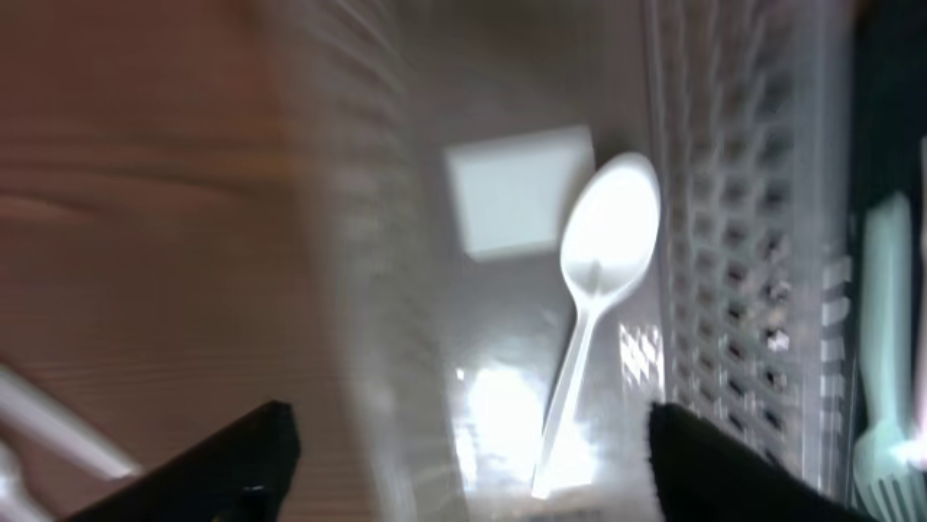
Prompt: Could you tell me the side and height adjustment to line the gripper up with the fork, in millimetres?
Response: 199 millimetres right and 116 millimetres down, then it's aligned.

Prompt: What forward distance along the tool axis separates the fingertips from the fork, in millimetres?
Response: 81 millimetres more.

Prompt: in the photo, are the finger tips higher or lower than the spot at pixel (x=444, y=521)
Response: The finger tips are higher in the photo.

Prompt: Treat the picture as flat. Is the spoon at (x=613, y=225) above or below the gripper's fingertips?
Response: In the picture, the spoon at (x=613, y=225) is above the gripper's fingertips.

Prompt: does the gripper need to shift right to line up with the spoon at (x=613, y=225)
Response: Yes.

